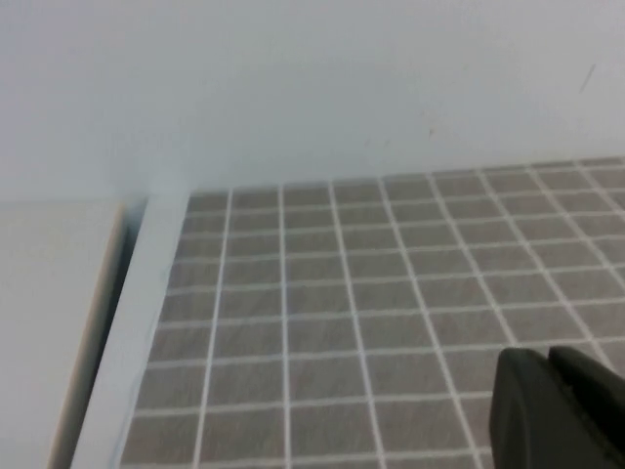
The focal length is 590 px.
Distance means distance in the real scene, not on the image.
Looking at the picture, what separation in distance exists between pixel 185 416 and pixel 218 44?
32.9 centimetres

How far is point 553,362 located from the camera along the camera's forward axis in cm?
10.3

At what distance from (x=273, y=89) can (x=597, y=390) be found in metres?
0.50

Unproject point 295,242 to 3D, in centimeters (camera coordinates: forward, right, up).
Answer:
(52.2, -1.2, 0.0)

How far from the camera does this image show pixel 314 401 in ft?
1.19

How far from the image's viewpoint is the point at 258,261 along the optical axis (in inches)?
19.68

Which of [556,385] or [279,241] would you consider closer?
[556,385]

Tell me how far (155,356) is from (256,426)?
0.320ft

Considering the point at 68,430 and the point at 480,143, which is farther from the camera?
the point at 480,143

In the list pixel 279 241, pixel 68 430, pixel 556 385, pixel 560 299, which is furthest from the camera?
pixel 279 241

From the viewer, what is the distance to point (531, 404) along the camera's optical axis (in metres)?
0.09

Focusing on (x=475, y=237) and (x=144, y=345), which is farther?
(x=475, y=237)

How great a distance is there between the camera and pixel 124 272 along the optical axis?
1.770 ft

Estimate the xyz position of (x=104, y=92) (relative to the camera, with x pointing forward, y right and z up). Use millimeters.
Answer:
(545, -188, 138)

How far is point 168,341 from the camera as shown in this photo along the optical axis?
1.364ft

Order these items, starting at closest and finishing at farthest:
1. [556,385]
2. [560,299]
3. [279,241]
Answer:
[556,385], [560,299], [279,241]

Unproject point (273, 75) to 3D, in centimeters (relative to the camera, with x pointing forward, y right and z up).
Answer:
(54.9, -3.2, 15.5)

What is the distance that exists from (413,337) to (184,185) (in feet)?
1.03

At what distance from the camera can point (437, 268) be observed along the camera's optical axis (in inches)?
18.87

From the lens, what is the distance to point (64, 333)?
43.4cm

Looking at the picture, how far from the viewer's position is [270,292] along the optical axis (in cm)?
46.1

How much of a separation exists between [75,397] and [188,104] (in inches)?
11.46

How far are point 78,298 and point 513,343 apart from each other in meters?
0.33
